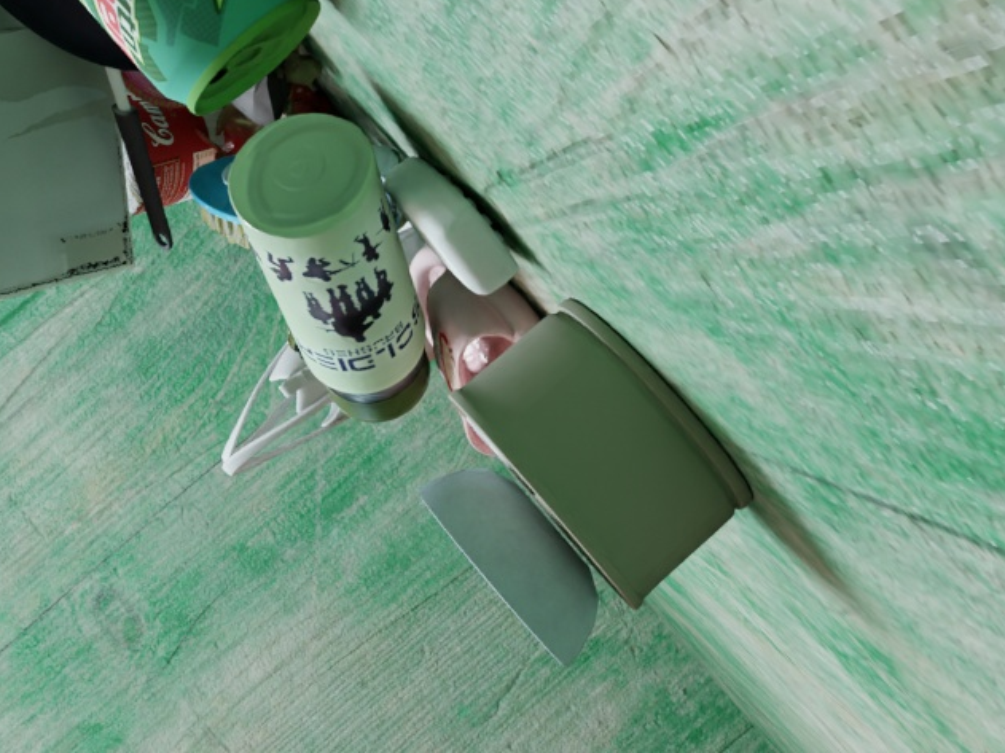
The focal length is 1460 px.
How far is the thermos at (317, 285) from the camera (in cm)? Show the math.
Edge pixels: (278, 120), (402, 415)
Real size across the view ≈ 17.8 cm
Size in pixels = √((402 - 278)² + (415 - 120)²) = 320 px
Depth = focal length · real size / size in pixels = 1460 · 17.8 / 320 = 81.2 cm
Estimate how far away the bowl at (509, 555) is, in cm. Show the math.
Edge pixels: (439, 477), (584, 647)
Real size across the view ≈ 10.7 cm
Size in pixels = √((584 - 439)² + (647 - 477)²) = 223 px
Depth = focal length · real size / size in pixels = 1460 · 10.7 / 223 = 70.1 cm
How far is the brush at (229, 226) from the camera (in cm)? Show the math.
Edge pixels: (189, 179), (411, 249)
Real size across the view ≈ 14.0 cm
Size in pixels = √((411 - 189)² + (249 - 179)²) = 233 px
Depth = focal length · real size / size in pixels = 1460 · 14.0 / 233 = 87.7 cm
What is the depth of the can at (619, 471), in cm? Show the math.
Edge pixels: (513, 344), (694, 552)
Real size across the view ≈ 12.8 cm
Size in pixels = √((694 - 513)² + (552 - 344)²) = 276 px
Depth = focal length · real size / size in pixels = 1460 · 12.8 / 276 = 67.7 cm
